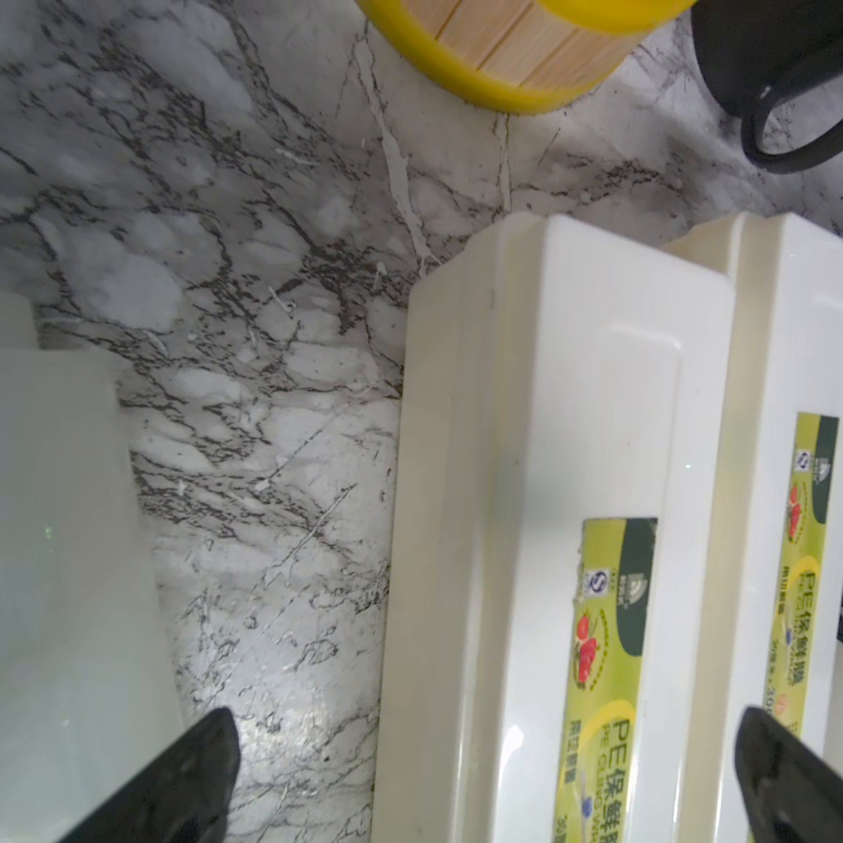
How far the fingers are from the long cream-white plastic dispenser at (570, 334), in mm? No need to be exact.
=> around 85 millimeters
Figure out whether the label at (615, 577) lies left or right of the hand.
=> right
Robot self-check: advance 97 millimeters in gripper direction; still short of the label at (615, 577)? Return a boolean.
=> false
